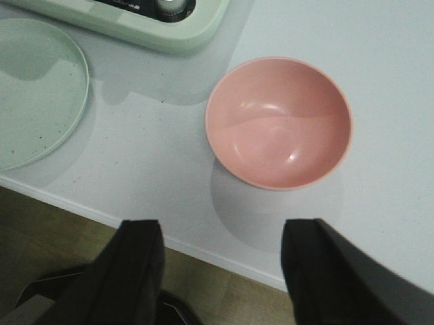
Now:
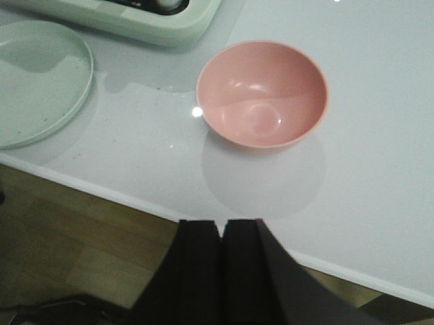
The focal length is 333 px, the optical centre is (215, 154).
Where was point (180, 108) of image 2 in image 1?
[185, 125]
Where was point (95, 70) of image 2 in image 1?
[92, 77]
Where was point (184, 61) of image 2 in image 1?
[190, 68]
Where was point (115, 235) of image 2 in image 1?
hidden
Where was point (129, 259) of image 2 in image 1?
hidden
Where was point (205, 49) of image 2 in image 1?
[212, 53]
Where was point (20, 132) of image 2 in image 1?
[13, 152]
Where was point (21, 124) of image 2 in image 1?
[14, 143]
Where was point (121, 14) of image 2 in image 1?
[117, 19]
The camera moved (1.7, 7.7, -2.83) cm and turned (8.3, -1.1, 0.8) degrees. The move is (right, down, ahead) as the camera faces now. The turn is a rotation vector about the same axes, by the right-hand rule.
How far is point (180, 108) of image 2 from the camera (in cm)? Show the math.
Same point in image 1: (185, 125)
Lens distortion: small
With the camera's turn undone = (185, 125) rotated by (-8.3, 1.1, -0.8) degrees = (191, 174)
Parallax in y = 174 - 108 = 66 px
Pixels from centre = 174 - 154 = 20 px
Depth = (focal length × move down - pixels from centre × move ahead) / parallax = (333 × 7.7 - 20 × (-2.83)) / 66 = (2564.1 - (-56.6)) / 66 = 2620.7 / 66 = 39.7 cm
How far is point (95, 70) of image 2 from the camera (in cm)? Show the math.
Same point in image 1: (92, 77)
Lens distortion: small
With the camera's turn undone = (92, 77) rotated by (-8.3, 1.1, -0.8) degrees = (101, 128)
Parallax in y = 128 - 70 = 58 px
Pixels from centre = 128 - 154 = -26 px
Depth = (focal length × move down - pixels from centre × move ahead) / parallax = (333 × 7.7 - (-26) × (-2.83)) / 58 = (2564.1 - 73.58) / 58 = 2490.52 / 58 = 42.9 cm
